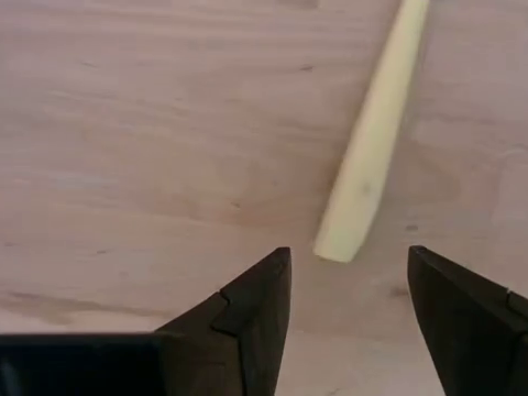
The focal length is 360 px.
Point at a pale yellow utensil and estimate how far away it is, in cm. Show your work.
Position in the image: (358, 191)
Endpoints: (357, 122), (396, 136)
Size in pixels = sqrt((396 - 357)^2 + (136 - 122)^2) = 41 px
Physical size ≈ 1.8 cm
Depth = focal length * physical size / size in pixels = 360 * 1.8 / 41 = 15.8 cm
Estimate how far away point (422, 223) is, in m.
0.166
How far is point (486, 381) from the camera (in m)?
0.066
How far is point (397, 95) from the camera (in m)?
0.151
